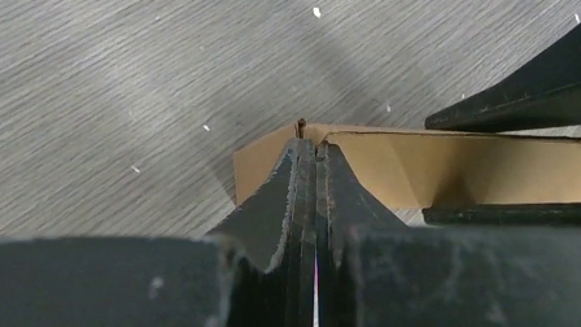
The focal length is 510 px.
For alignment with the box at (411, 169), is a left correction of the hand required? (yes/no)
No.
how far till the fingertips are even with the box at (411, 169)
Estimated 0.007 m.
